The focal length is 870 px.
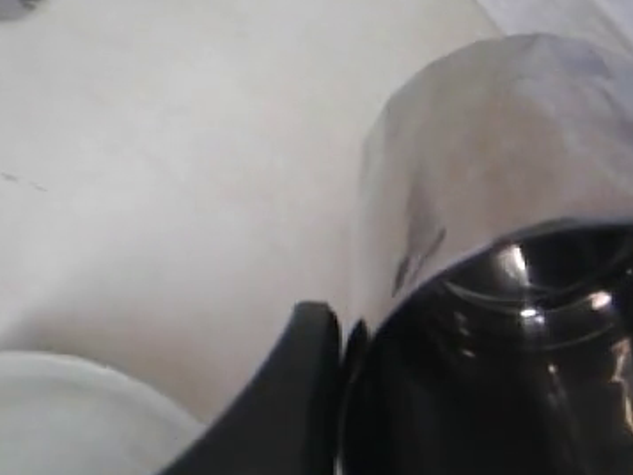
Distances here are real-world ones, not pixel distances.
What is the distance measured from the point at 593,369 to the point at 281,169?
13.1cm

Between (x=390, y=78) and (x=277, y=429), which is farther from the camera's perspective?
(x=390, y=78)

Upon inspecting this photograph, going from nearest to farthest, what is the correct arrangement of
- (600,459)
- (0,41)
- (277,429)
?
(277,429)
(600,459)
(0,41)

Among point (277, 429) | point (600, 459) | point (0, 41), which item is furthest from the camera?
point (0, 41)

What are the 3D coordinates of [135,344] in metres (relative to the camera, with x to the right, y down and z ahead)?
(-0.054, 0.032, 0.267)

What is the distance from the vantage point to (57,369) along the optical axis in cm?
22.9

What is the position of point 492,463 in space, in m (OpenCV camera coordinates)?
(0.015, 0.020, 0.080)

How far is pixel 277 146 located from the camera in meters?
0.264

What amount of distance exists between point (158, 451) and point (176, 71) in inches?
4.41

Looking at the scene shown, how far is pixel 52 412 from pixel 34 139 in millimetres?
80

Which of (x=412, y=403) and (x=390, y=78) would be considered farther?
(x=390, y=78)

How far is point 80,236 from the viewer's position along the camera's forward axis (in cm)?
26.4

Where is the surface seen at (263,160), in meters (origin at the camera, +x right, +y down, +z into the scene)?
(-0.016, -0.023, 0.264)

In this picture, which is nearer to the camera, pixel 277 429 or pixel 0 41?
pixel 277 429

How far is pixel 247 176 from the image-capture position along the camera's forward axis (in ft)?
0.866

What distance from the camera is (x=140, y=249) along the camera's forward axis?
0.265 m

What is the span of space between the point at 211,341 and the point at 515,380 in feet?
0.420

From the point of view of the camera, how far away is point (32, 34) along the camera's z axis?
0.259 m

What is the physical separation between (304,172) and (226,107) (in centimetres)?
3.1

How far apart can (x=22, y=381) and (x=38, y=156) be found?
0.216 ft

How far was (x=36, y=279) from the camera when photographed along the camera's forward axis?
26.5 cm

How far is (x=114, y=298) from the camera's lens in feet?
0.872

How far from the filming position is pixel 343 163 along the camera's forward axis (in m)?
0.265
